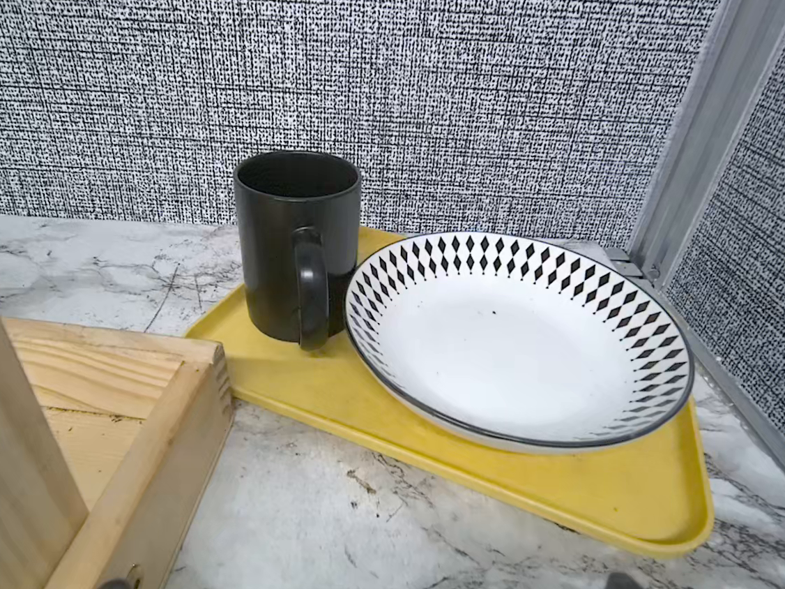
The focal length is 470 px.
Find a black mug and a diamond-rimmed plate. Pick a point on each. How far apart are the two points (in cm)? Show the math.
Black mug: pixel (299, 202), depth ≈ 25.4 cm
Diamond-rimmed plate: pixel (503, 333), depth ≈ 32.0 cm
Offset across the image ≈ 14.6 cm
Depth offset = 32.0 - 25.4 = 6.6 cm
Total distance = √(offset across the image² + depth offset²) = √(14.6² + 6.6²) = 16.0 cm
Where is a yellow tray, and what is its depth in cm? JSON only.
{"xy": [629, 493], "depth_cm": 23.1}
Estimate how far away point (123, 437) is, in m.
0.224
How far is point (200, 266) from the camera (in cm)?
41.3
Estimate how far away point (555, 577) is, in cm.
20.1
